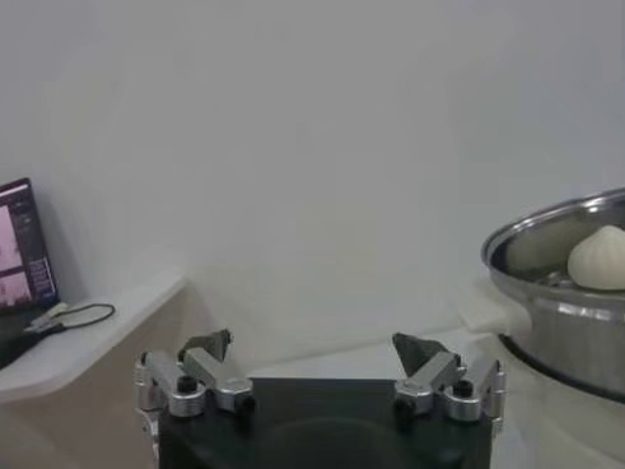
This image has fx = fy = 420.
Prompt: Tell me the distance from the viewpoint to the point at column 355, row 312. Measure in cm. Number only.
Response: 75.0

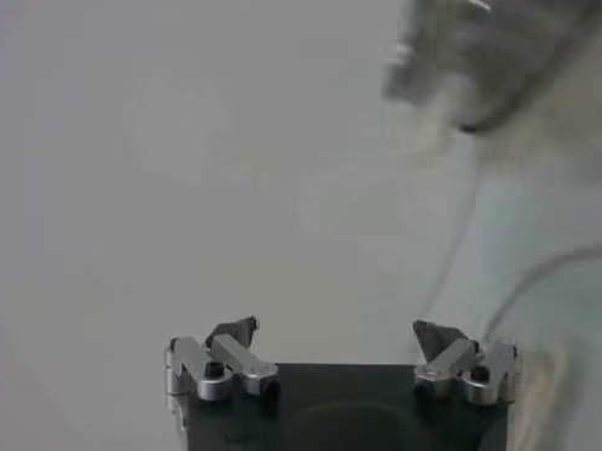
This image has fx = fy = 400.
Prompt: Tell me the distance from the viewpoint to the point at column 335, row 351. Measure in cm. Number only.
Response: 65.9

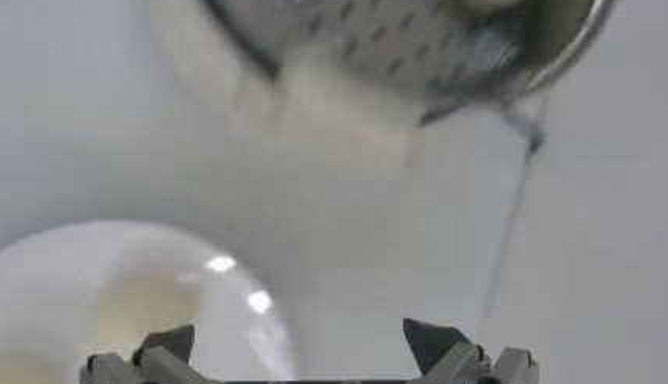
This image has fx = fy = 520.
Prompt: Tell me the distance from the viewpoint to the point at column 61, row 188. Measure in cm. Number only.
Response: 38.5

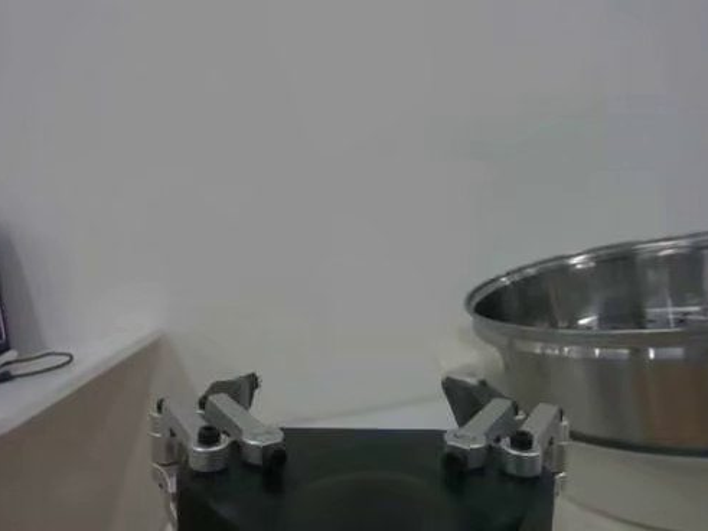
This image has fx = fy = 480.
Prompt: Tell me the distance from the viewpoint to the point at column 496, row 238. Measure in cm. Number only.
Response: 72.2

